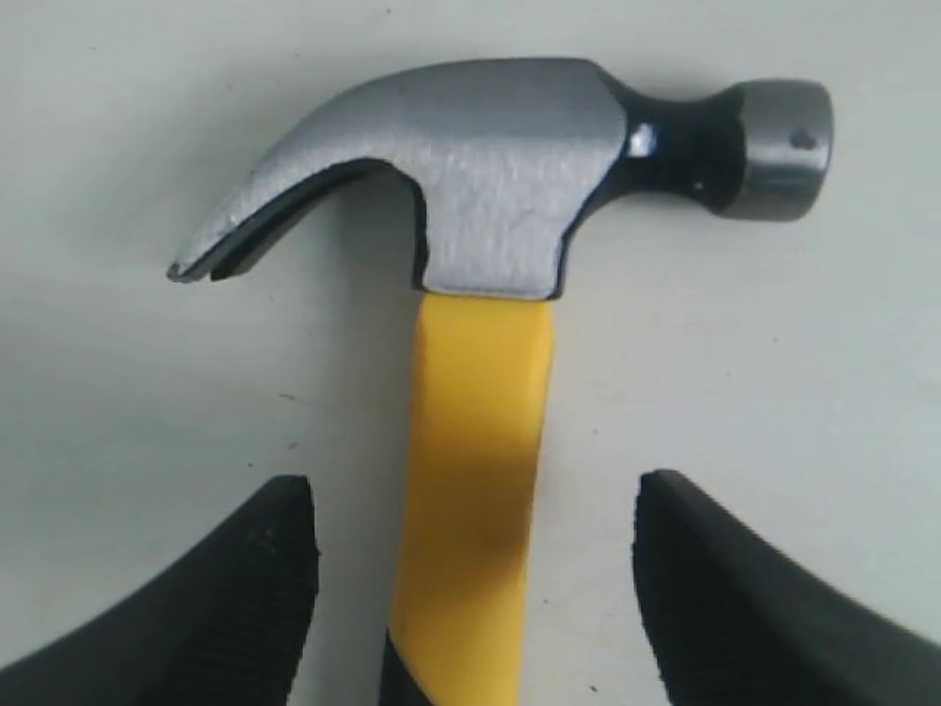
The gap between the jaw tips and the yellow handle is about 0.7 cm.
